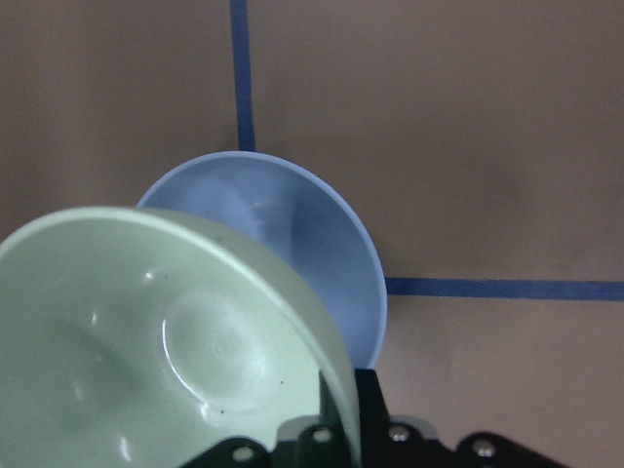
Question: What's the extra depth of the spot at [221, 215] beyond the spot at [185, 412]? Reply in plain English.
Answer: Looks like 6.5 cm.

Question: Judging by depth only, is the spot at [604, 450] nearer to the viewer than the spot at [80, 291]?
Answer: nope

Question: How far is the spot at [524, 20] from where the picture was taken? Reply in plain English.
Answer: 21.7 cm or so.

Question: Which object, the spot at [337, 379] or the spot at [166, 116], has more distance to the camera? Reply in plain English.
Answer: It would be the spot at [166, 116].

